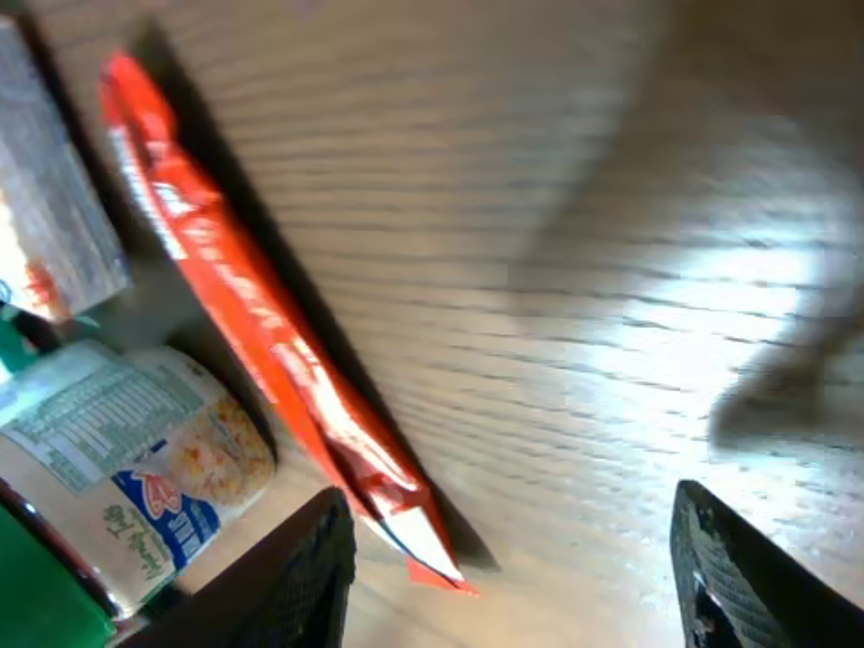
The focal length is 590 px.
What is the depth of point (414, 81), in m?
0.092
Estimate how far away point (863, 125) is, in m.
0.065
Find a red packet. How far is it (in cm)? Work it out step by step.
Location: (324, 413)
Opposite edges: (102, 83), (447, 587)
Size in the image = sqrt((447 - 102)^2 + (587 - 83)^2) = 611 px
Physical size: about 15.1 cm
Depth = focal length * physical size / size in the image = 590 * 15.1 / 611 = 14.6 cm
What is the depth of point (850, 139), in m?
0.066
